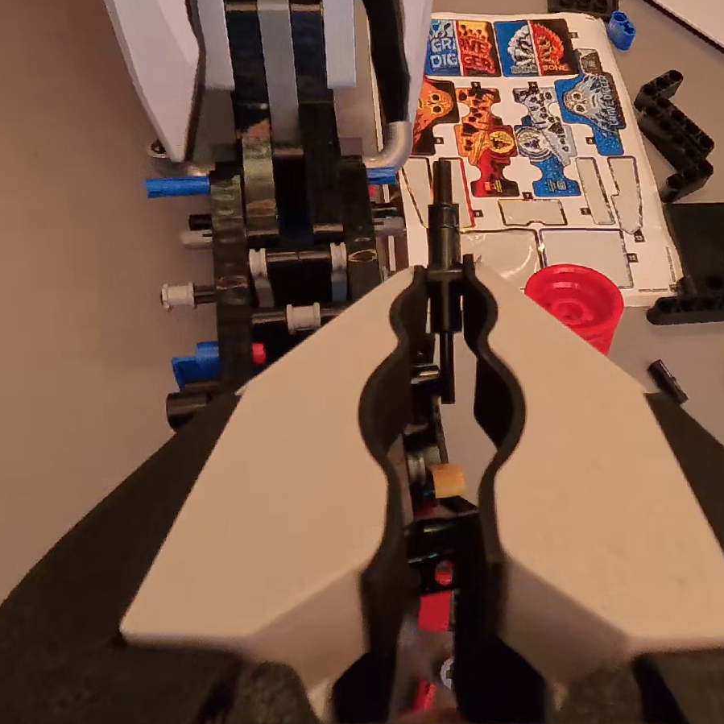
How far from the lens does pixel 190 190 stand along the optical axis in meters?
0.177

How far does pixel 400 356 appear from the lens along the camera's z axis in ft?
0.337

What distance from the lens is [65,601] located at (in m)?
0.072

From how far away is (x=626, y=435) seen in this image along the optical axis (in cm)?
8.4

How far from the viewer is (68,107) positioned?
24.6cm

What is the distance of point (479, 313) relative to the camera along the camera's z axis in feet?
0.387

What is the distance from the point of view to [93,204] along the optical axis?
0.753ft

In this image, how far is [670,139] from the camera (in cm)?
23.7
